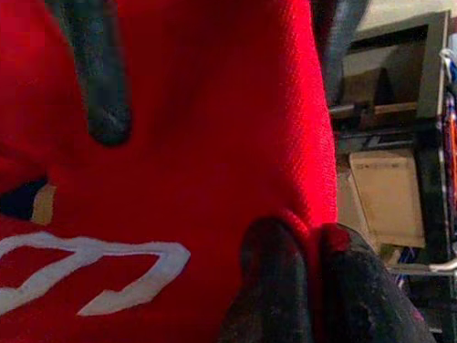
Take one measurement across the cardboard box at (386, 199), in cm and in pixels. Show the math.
True size: about 18.5 cm
Opposite edges: (361, 203), (418, 196)
Size in pixels = sqrt((418 - 361)^2 + (203 - 196)^2) = 57 px
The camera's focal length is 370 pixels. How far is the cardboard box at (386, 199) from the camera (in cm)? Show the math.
Depth = focal length * true size / size in pixels = 370 * 18.5 / 57 = 120.1 cm
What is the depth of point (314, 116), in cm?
9.3
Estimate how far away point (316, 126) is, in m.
0.093
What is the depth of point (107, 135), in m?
0.118
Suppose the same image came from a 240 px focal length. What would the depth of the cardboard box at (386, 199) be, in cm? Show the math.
Depth = focal length * true size / size in pixels = 240 * 18.5 / 57 = 77.9 cm
